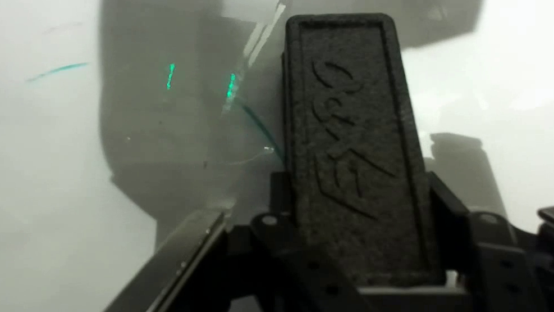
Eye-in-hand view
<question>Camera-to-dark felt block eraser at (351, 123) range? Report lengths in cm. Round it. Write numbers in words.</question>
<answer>fifteen centimetres</answer>
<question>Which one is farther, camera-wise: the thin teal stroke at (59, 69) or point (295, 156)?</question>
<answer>the thin teal stroke at (59, 69)</answer>
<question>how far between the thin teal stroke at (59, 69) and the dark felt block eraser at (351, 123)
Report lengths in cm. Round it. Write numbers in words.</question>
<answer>fifteen centimetres</answer>
